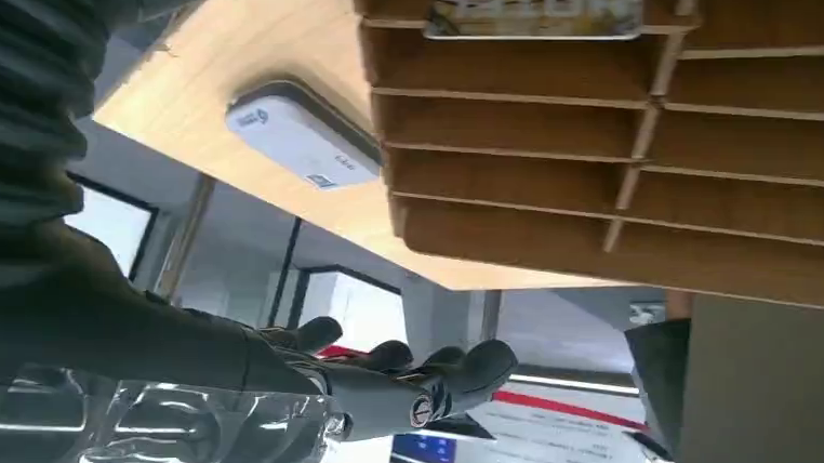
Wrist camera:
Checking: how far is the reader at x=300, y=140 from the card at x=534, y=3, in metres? It comes to 0.267 metres.
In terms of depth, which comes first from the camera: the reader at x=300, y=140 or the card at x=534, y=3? It looks like the card is nearer.
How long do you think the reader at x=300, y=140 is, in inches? Roughly 5.0 inches at its longest.
